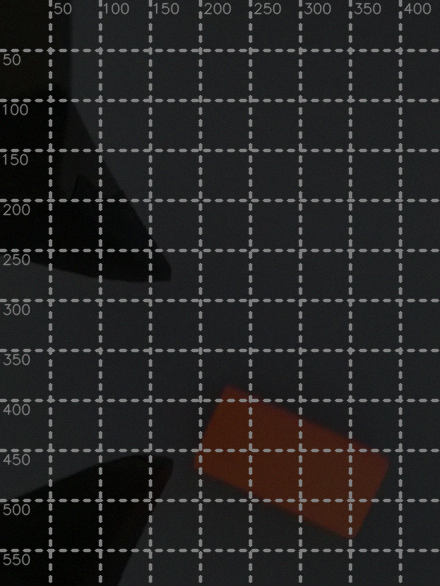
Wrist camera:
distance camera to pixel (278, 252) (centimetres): 16.1
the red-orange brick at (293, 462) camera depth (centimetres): 13.5
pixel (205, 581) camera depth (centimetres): 14.9
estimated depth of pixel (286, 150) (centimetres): 16.5
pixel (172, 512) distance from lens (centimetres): 15.1
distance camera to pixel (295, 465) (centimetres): 13.4
